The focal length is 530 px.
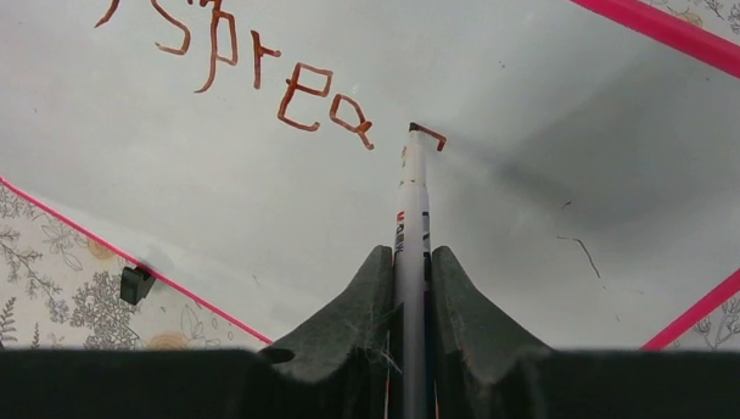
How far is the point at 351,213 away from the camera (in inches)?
9.24

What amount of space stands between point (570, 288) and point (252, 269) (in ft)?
0.603

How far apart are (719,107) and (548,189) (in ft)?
0.189

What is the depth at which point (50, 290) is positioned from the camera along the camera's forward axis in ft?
1.428

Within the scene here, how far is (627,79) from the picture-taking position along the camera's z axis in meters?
0.137

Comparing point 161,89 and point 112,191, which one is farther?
point 112,191

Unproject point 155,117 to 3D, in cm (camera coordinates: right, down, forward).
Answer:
(-10.2, -4.4, 25.9)

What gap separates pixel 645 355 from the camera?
0.108ft

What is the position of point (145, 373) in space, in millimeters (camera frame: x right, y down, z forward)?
(-14, 10, 35)

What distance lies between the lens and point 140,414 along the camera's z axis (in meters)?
0.033

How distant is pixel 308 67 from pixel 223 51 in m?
0.039

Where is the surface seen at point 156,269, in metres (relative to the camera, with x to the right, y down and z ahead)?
(-0.146, 0.041, 0.376)

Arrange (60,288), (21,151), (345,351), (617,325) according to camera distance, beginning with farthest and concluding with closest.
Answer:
(60,288) > (21,151) > (617,325) > (345,351)

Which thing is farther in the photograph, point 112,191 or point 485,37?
point 112,191

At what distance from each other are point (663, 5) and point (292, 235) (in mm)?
303

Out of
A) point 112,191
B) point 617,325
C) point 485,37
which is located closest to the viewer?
point 485,37

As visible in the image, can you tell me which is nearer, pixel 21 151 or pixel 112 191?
pixel 112 191

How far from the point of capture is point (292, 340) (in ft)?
0.283

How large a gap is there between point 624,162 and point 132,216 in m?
0.291

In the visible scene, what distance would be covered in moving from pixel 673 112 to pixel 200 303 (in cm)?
33.0

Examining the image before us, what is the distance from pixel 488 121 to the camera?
6.62 inches

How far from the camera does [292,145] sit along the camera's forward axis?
0.223m

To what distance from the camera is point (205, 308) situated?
407 mm
